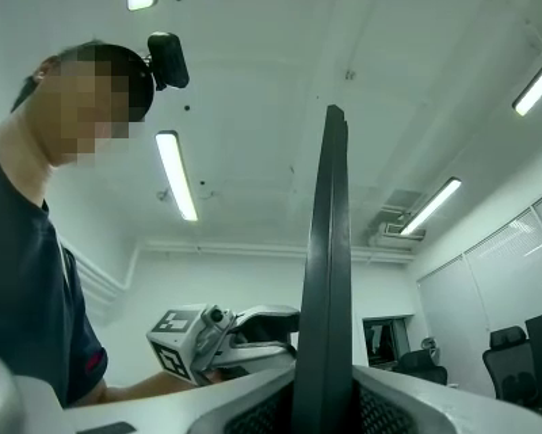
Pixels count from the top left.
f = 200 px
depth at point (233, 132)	2.25 metres
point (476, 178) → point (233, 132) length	3.09 metres
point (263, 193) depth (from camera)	2.77 metres
